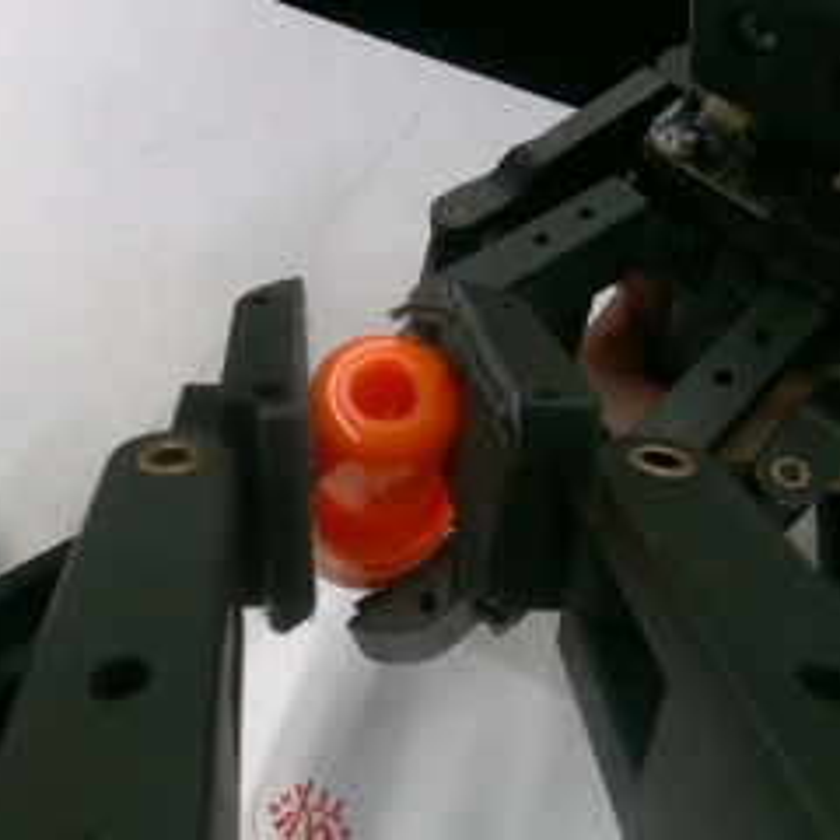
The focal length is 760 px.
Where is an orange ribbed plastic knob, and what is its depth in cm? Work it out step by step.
Position in the image: (386, 411)
Edges: (385, 337), (385, 582)
Size in pixels = 582 - 337 = 245 px
Real size: about 3.3 cm
Depth = focal length * real size / size in pixels = 760 * 3.3 / 245 = 10.2 cm
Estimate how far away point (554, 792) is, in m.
0.17
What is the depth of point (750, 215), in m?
0.12
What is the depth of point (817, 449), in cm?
11.0
